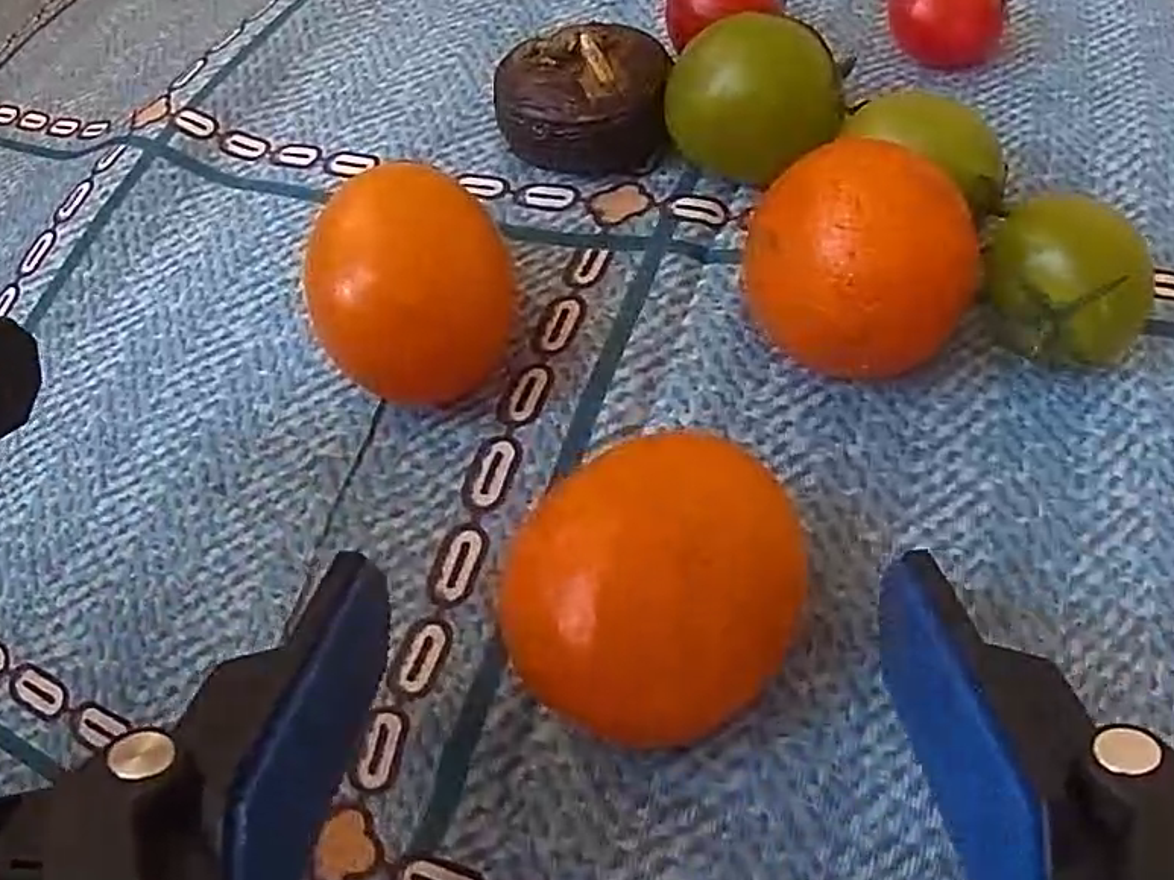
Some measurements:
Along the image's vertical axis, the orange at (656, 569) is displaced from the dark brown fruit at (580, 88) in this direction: down.
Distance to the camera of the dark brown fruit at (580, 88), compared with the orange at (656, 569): farther.
